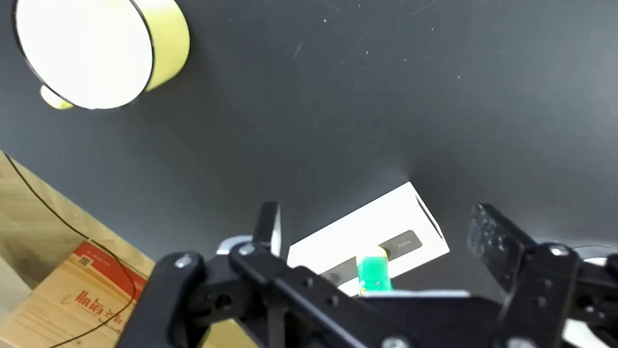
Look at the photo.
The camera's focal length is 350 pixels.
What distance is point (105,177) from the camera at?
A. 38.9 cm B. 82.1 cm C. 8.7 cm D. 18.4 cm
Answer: A. 38.9 cm
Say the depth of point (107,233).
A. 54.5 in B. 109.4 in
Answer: A. 54.5 in
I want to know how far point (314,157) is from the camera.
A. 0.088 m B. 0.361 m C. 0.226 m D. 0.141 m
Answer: B. 0.361 m
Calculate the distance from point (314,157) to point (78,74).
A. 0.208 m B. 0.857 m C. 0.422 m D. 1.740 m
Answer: A. 0.208 m
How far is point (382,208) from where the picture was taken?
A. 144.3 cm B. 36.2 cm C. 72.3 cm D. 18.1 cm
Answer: B. 36.2 cm
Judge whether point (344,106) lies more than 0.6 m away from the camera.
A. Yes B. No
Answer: B. No
